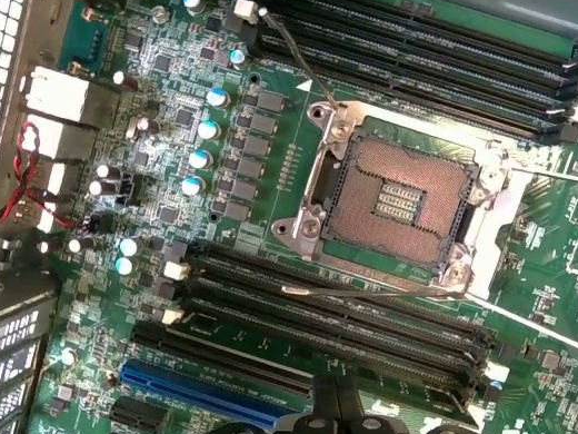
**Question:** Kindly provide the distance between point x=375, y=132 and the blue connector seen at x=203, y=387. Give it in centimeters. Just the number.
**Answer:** 14.6

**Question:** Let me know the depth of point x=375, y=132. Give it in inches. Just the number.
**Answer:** 7.9

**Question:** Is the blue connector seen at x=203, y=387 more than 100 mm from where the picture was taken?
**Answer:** yes

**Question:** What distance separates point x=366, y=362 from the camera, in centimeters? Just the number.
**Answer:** 20.6

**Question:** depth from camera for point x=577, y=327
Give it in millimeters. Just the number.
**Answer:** 201

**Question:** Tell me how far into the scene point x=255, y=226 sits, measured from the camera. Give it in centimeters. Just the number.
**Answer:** 20.8

